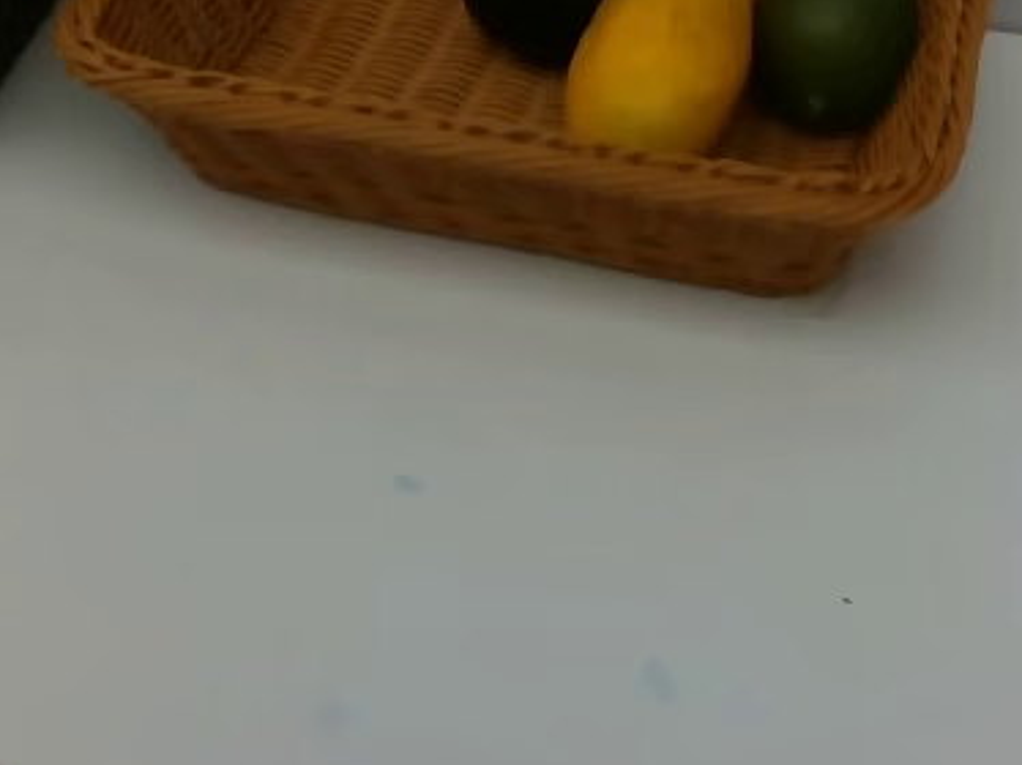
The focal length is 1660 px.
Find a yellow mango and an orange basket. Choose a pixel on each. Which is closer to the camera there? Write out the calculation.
Yellow mango: at (659, 69), depth: about 54.7 cm
Orange basket: at (277, 15), depth: about 65.0 cm
Compare the depths: 54.7 < 65.0
Closer to the camera: yellow mango
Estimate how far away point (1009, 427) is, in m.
0.52
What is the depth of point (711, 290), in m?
0.56
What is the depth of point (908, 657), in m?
0.46
